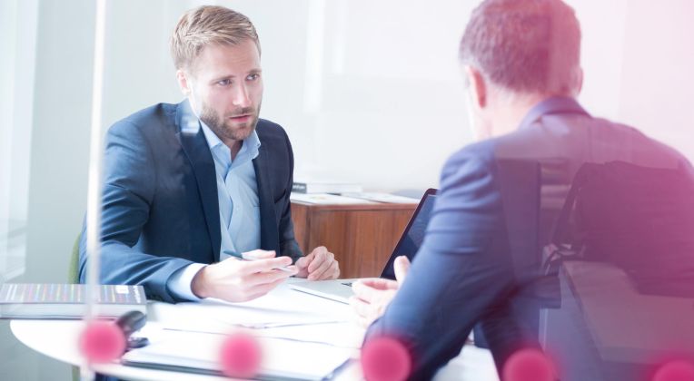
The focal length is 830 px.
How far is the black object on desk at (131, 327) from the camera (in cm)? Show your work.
Opposite edges: (127, 311), (141, 347)
Real size ≈ 6.5 cm
Size in pixels = √((141 - 127)² + (347 - 311)²) = 39 px
Depth = focal length × real size / size in pixels = 830 × 6.5 / 39 = 138.3 cm
